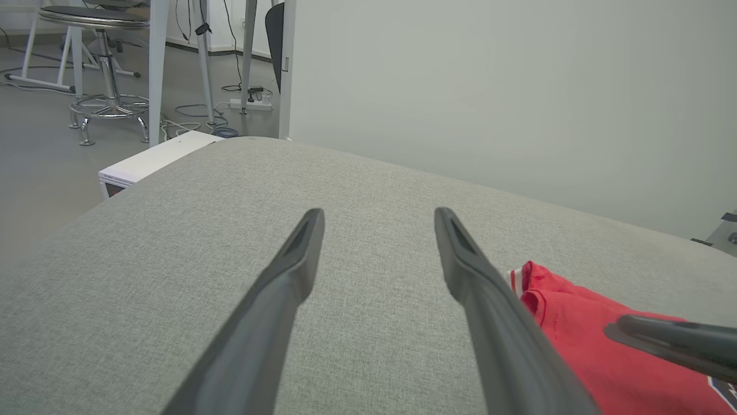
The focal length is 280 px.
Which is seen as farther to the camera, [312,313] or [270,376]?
[312,313]

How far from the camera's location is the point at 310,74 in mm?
717

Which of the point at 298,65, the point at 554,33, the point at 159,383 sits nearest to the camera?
the point at 159,383

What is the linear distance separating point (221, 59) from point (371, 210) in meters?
2.883

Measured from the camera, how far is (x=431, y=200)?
1.359 feet

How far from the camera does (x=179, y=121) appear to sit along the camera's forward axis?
4.572ft

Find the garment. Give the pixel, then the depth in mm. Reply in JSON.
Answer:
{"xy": [576, 339], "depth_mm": 227}

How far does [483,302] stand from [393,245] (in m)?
0.245

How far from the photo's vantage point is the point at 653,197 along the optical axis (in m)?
0.670

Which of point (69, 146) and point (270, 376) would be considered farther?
point (69, 146)

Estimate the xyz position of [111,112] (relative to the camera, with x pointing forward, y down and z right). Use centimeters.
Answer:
(111.8, -35.0, -106.0)

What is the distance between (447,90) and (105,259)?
670mm

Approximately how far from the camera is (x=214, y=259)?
26.1 centimetres

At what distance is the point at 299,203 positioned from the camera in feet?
1.153

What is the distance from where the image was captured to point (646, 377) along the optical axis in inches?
8.71

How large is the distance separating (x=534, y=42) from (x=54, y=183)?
140.4 cm

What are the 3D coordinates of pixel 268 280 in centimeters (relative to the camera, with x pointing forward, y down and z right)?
(7.3, 2.2, -2.6)

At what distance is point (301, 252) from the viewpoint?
0.273 feet
